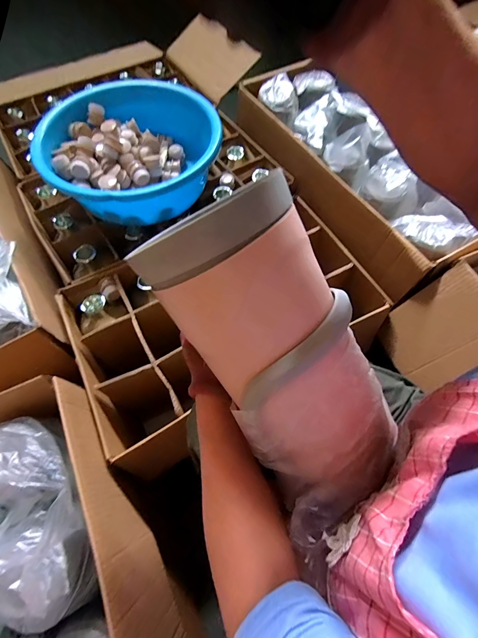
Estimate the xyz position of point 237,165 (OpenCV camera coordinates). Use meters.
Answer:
(-0.003, -0.426, 0.851)

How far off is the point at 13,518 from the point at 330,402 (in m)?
0.489

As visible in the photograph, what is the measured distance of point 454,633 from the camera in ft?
0.477

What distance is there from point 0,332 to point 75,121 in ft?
1.652

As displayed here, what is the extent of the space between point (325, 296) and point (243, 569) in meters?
0.233

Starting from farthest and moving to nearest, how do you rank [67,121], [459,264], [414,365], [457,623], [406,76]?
1. [67,121]
2. [414,365]
3. [459,264]
4. [406,76]
5. [457,623]

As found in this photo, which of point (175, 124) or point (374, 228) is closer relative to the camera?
point (374, 228)

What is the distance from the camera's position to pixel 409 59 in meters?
0.180

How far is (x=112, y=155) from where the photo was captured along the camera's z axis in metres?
0.672

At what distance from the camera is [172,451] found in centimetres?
54.0

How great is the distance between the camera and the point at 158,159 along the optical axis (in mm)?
696

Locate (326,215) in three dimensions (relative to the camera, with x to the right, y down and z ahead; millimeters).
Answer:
(211, -251, 744)

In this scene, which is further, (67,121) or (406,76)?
(67,121)

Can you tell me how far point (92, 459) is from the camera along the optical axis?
1.486 feet

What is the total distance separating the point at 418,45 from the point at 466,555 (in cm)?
28.4

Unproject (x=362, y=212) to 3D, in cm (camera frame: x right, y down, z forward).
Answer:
(26.4, -22.6, 65.3)

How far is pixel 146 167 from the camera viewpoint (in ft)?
2.227

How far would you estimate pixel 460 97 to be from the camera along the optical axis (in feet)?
0.651

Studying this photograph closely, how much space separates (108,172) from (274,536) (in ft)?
2.300

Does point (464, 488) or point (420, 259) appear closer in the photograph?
point (464, 488)

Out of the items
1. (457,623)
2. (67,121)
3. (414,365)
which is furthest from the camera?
(67,121)

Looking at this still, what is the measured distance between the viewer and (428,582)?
0.171m

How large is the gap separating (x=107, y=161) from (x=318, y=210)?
0.502 meters
